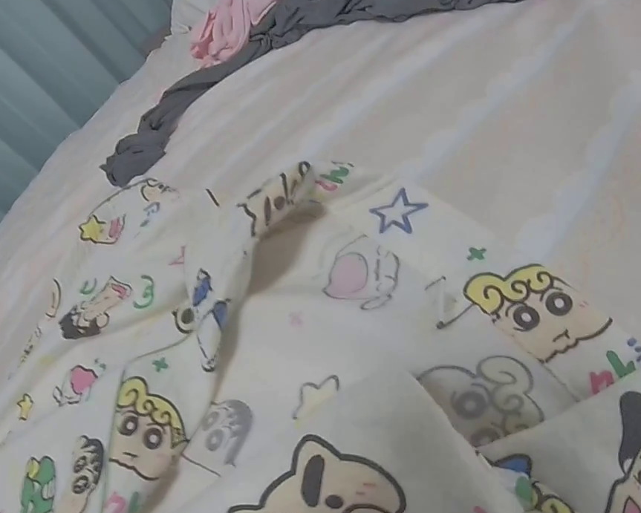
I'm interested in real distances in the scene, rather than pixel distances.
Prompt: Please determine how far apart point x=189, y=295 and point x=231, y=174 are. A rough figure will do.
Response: 12 centimetres

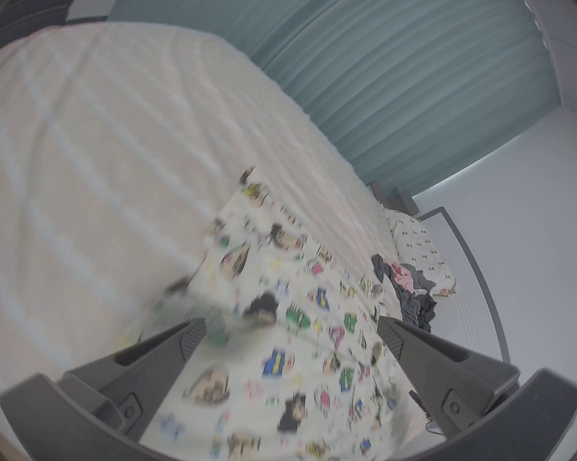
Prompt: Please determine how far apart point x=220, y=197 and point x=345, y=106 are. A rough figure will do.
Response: 131 centimetres

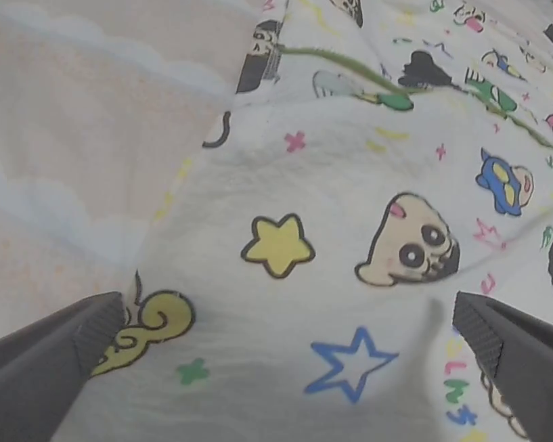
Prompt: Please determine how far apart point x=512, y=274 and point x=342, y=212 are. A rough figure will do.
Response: 9 centimetres

